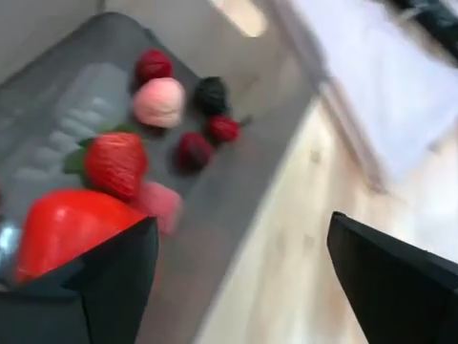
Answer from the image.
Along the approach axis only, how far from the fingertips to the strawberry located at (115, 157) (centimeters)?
4.8 centimeters more.
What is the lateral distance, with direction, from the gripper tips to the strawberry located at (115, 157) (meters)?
Close to 0.058 meters to the left.
